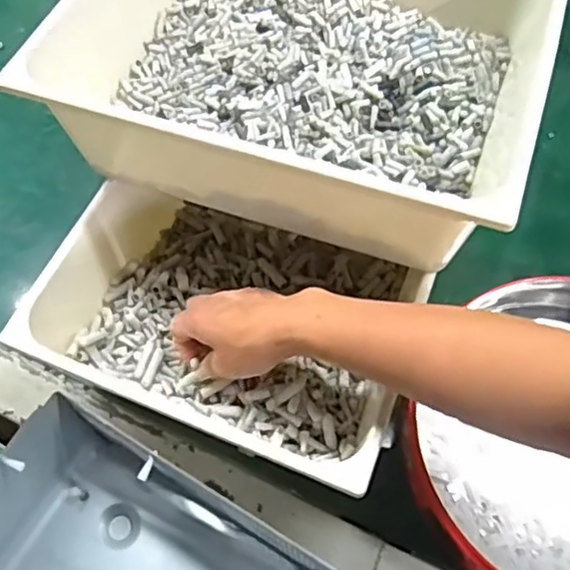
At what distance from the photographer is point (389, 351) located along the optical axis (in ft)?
1.23

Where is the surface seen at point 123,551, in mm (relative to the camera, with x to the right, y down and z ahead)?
(-124, 203, 492)

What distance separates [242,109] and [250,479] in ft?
1.01

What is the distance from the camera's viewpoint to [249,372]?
0.44m

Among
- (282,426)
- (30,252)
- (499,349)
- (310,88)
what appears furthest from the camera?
(30,252)

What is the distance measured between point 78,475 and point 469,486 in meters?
0.31

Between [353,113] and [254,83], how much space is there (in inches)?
3.66

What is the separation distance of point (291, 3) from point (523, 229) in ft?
1.01

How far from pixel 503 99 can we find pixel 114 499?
0.45m

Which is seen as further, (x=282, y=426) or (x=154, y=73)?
(x=154, y=73)

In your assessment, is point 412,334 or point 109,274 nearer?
point 412,334

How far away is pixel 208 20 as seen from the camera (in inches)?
22.45

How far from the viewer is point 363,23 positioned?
548mm

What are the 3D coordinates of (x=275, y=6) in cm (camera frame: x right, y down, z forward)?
(-0.9, -25.5, 56.8)

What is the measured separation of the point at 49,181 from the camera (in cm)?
66.5

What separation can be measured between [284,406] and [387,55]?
12.06 inches

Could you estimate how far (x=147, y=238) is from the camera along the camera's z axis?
59.1 cm

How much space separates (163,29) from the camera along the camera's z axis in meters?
0.56

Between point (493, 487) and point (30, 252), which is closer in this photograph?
point (493, 487)

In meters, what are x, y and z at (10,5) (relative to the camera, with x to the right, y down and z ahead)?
(-0.352, -0.358, 0.783)

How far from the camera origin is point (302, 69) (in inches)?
21.53

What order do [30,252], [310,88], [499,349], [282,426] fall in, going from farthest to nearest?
1. [30,252]
2. [310,88]
3. [282,426]
4. [499,349]

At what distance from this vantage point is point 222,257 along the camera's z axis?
0.59 metres
